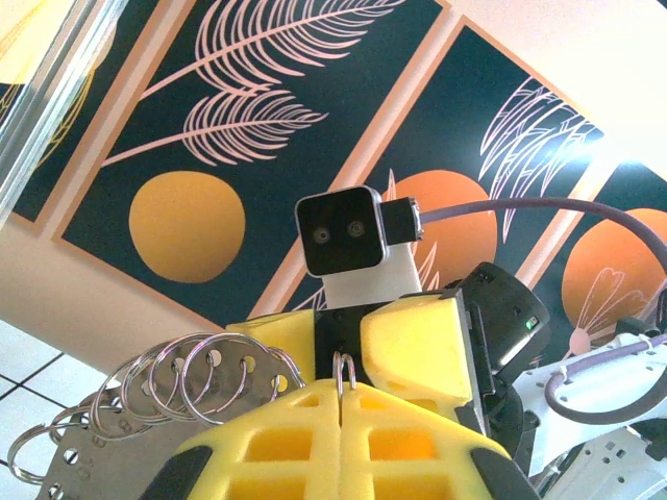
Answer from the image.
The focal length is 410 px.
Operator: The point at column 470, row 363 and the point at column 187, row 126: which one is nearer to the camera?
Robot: the point at column 470, row 363
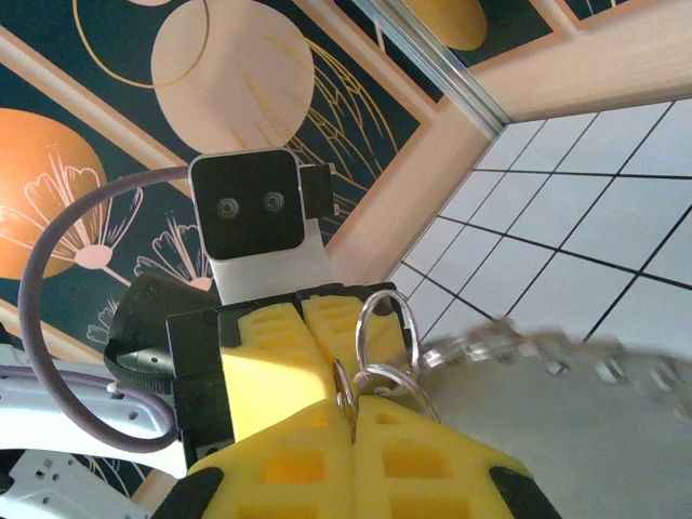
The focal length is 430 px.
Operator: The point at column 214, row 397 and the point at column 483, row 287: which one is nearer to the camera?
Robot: the point at column 214, row 397
